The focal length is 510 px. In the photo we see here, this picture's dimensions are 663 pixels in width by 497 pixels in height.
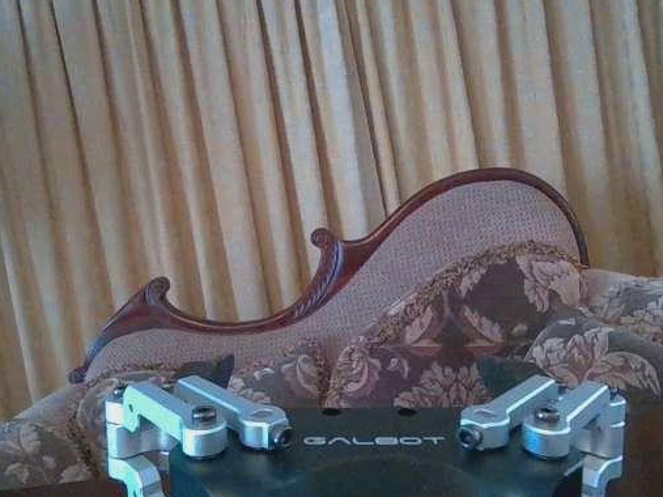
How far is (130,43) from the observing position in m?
2.132

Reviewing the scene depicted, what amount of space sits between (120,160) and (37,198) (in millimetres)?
410

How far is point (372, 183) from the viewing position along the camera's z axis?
2.117m

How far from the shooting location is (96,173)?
2182 millimetres

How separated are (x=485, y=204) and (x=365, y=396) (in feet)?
2.244

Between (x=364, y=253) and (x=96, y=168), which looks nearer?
(x=364, y=253)

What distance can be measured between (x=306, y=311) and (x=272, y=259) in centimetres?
58.5

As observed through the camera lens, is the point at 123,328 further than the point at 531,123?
No

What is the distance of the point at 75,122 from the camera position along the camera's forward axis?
7.119 feet

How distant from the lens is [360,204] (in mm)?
2079

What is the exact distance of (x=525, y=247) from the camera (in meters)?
1.343

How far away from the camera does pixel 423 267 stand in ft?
5.063

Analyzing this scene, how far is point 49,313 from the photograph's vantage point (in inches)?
88.53

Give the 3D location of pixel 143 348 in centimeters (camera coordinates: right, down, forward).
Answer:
(-59.4, 31.6, 161.3)

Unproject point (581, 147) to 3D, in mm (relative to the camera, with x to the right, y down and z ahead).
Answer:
(1027, -417, 2093)

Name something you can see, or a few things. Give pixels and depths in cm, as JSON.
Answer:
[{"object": "sofa", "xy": [468, 308], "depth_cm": 132.6}]

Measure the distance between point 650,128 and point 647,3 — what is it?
20.31 inches

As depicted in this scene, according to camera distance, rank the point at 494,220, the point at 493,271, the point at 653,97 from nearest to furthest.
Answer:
1. the point at 493,271
2. the point at 494,220
3. the point at 653,97
